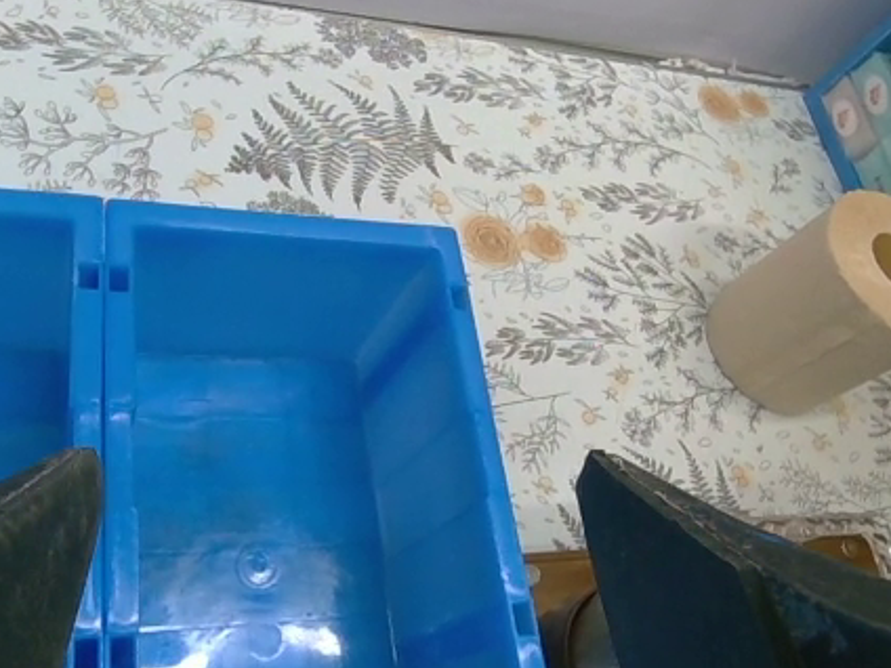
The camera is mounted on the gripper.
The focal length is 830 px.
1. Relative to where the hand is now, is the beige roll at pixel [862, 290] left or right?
Right.
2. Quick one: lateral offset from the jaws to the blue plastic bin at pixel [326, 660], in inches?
Left 0.4 inches.
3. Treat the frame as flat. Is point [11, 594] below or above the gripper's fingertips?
Below.
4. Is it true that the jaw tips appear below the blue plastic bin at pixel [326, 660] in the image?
No.
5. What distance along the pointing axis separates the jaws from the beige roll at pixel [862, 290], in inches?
Approx. 9.7 inches.
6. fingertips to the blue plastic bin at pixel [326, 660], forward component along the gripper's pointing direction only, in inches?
Approx. 2.3 inches.
